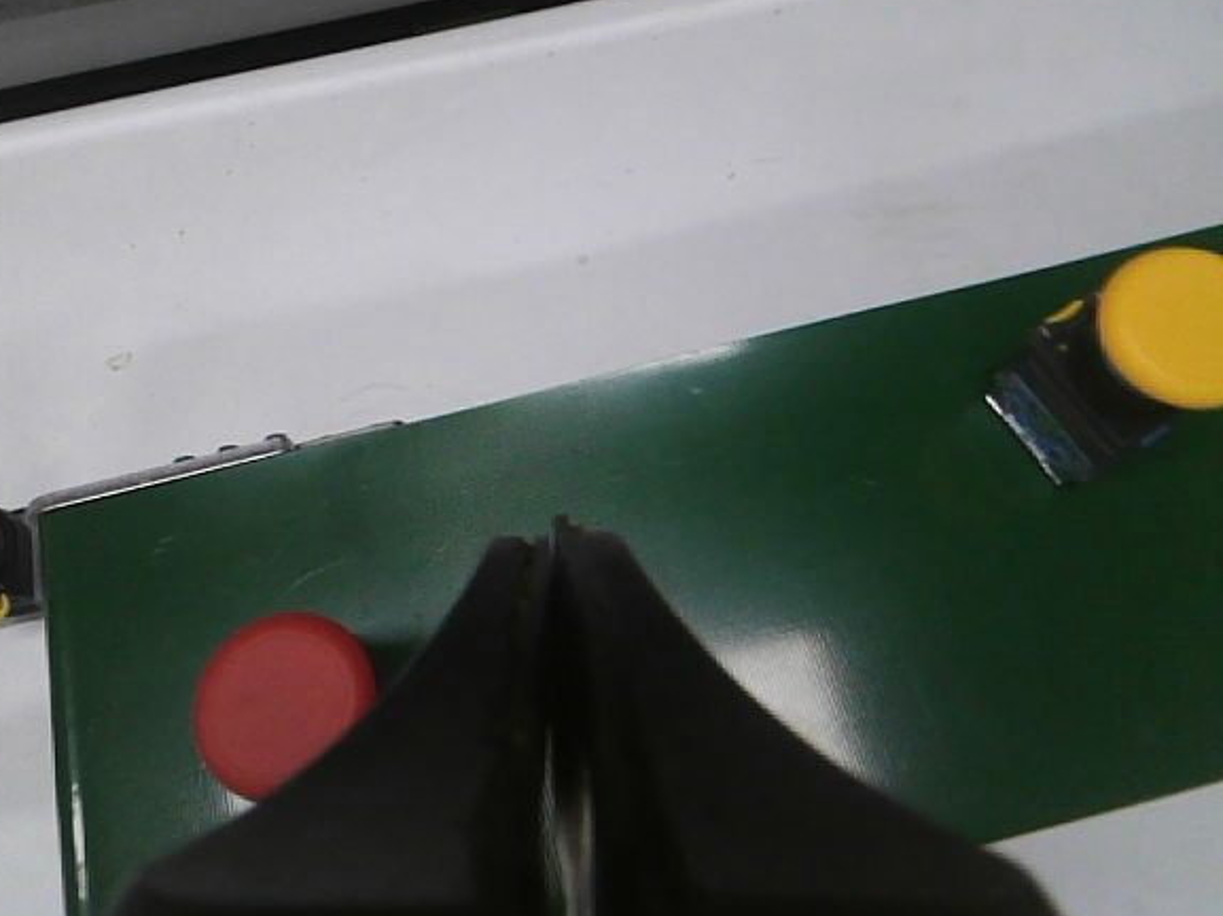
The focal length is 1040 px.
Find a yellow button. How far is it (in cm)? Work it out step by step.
Position in the image: (1160, 319)
Opposite edges: (1160, 249), (1160, 399)
Apparent size = 399 - 249 = 150 px
Physical size ≈ 3.6 cm
Distance = focal length * physical size / apparent size = 1040 * 3.6 / 150 = 25.0 cm
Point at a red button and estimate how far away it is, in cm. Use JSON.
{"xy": [287, 683], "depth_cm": 22.7}
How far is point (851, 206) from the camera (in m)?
0.40
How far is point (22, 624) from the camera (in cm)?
36.7
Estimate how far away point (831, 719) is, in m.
0.28
